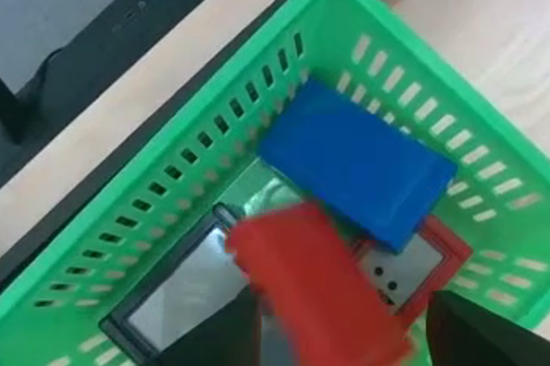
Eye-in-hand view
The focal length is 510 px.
1. Is the blue block seen at [357, 167] less broad than 1 centimeter?
no
2. Up or down in the image: which way must the red block seen at [308, 292] move to reach the blue block seen at [357, 167]?
up
